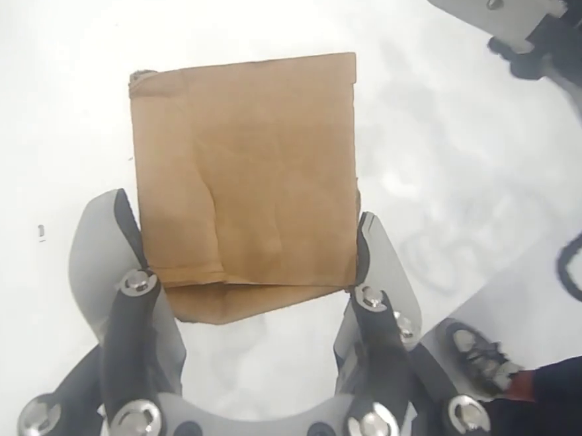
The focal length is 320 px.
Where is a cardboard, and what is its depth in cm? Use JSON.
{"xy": [245, 156], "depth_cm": 10.8}
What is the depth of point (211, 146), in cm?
10.8
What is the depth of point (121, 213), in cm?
11.1
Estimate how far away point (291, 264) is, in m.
0.109
